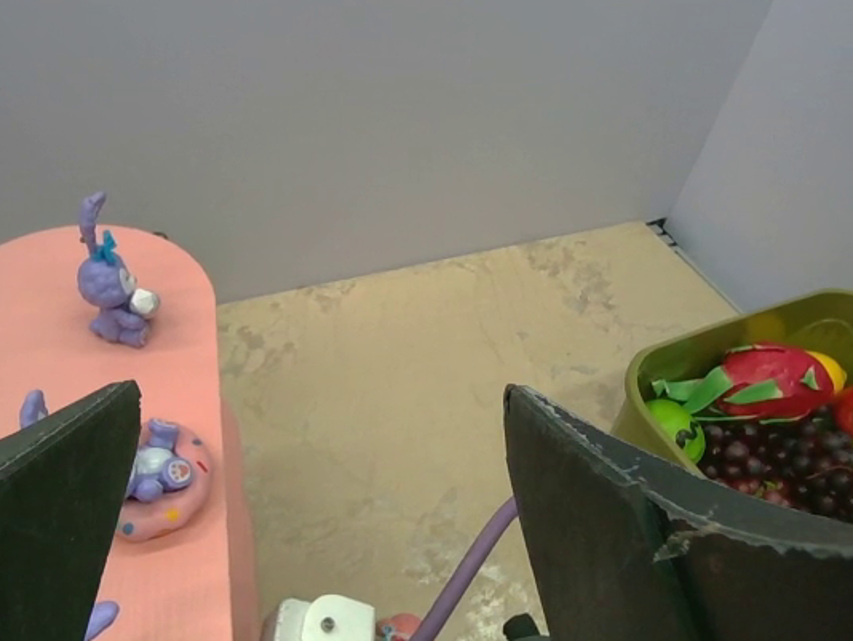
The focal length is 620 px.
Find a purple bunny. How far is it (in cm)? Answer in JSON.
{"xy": [107, 286], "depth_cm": 34.8}
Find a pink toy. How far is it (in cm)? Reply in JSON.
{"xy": [395, 630], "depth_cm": 55.6}
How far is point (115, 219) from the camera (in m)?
0.76
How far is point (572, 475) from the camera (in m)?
0.10
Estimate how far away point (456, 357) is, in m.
0.85
